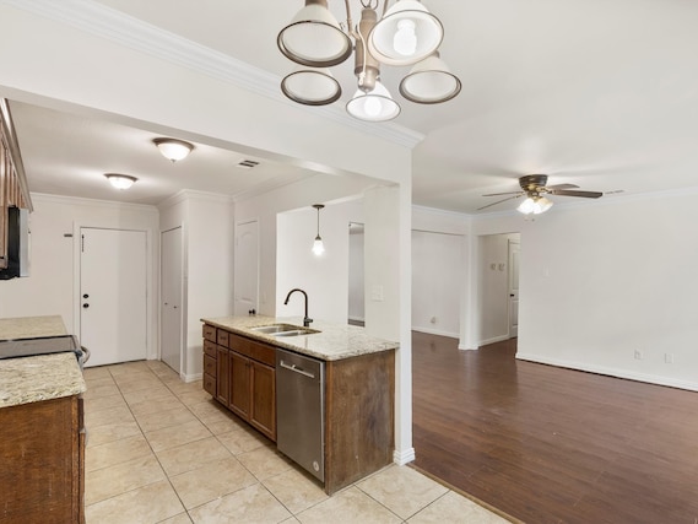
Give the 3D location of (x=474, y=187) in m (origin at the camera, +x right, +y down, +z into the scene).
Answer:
(1.52, -0.91, 4.41)

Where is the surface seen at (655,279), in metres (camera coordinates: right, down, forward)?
(3.87, 0.22, 4.48)

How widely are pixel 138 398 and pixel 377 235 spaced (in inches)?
127

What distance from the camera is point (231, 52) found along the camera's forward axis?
5.73 ft

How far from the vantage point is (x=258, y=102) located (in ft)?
6.51

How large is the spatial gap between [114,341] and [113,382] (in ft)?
3.42

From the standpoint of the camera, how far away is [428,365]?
17.7 ft

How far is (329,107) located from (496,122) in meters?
1.15

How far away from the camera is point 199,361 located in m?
4.68

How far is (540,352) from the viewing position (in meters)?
5.58

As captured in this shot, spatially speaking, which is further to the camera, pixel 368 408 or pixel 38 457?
pixel 368 408

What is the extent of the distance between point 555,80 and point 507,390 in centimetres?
345

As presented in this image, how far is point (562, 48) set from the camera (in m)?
1.64

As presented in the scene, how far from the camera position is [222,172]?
12.1 feet

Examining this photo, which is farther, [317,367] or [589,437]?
[589,437]

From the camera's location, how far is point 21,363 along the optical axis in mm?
1899

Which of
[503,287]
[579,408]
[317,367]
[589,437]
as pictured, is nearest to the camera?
[317,367]

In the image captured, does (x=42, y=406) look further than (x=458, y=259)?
No

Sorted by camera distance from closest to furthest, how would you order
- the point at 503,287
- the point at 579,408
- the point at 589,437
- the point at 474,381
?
the point at 589,437
the point at 579,408
the point at 474,381
the point at 503,287

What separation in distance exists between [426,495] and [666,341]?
407 centimetres

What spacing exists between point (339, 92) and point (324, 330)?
2292 mm

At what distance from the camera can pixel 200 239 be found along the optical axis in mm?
4688

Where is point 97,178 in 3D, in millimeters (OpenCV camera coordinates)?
(-2660, -886, 4054)
